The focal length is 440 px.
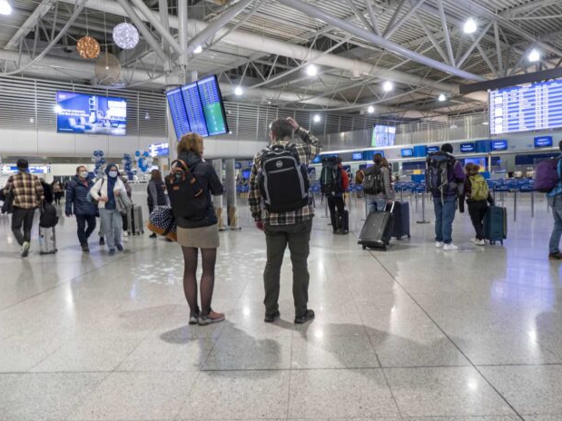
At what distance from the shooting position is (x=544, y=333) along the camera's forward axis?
3.18 metres

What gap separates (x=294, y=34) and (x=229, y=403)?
52.1 feet

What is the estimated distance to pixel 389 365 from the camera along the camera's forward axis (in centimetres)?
274

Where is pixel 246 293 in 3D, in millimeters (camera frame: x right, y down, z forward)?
(-365, 881, 4658)

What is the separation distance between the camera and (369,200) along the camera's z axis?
8.33 m

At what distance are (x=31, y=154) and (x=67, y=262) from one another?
61.3 ft

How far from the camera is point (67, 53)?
18671 millimetres

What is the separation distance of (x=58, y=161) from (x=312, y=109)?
57.5 ft

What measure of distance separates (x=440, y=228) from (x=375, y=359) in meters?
4.93

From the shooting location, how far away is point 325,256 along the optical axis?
6.72 metres

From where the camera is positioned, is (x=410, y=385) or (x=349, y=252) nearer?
(x=410, y=385)

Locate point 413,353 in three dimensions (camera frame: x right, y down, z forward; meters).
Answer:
(0.89, 0.96, 2.91)

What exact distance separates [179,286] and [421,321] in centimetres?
281

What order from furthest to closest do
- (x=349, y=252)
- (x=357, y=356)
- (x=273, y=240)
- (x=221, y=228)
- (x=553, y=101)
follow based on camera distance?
(x=553, y=101), (x=221, y=228), (x=349, y=252), (x=273, y=240), (x=357, y=356)

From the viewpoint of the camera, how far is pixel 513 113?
13.8m

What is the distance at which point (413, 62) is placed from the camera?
841 inches

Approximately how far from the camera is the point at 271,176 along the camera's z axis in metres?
3.34

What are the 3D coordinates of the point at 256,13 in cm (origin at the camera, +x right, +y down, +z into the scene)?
(-79, -638, 1418)

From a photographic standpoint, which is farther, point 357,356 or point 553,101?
point 553,101

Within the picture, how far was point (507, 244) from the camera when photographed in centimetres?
733

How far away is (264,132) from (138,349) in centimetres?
2740

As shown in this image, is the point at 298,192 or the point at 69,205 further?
the point at 69,205

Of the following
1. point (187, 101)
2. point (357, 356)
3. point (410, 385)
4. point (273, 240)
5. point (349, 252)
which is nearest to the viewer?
point (410, 385)
